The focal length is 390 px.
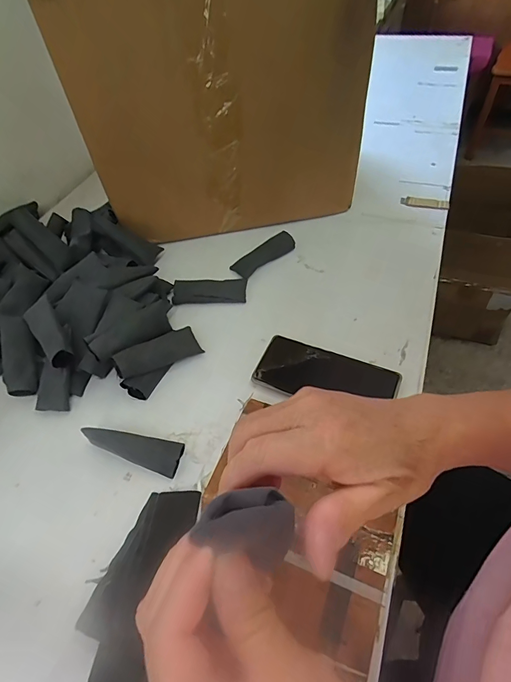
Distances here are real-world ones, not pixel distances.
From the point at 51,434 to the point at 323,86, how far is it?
605 mm

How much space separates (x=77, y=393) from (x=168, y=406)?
11.9 centimetres

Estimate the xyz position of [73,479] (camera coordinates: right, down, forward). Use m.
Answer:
(-0.196, 0.149, 0.418)

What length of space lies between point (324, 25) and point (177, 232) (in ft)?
1.118

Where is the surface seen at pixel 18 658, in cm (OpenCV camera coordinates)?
(-19.7, 26.3, 32.1)

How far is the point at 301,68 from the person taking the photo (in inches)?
22.30

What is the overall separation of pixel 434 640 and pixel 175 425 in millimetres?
367

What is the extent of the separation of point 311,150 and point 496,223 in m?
1.116

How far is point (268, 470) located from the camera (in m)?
0.184

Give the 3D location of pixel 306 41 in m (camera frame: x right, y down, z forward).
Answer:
(0.068, -0.401, 0.520)

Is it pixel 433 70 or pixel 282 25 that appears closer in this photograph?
pixel 282 25

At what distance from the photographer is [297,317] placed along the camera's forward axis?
1.710 feet

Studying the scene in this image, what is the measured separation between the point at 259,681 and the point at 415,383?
373mm

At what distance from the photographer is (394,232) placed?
637mm

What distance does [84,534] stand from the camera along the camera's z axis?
0.384 m

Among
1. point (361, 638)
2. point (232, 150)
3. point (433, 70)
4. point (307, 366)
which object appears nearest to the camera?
point (361, 638)

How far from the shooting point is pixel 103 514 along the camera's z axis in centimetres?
39.4

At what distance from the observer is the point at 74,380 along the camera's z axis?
0.483 metres

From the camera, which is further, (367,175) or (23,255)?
(367,175)

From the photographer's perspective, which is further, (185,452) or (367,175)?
(367,175)

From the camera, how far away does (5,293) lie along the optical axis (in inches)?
20.54

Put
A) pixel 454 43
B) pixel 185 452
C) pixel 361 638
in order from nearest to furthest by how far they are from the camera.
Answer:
pixel 361 638, pixel 185 452, pixel 454 43

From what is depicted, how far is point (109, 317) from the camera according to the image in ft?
1.543
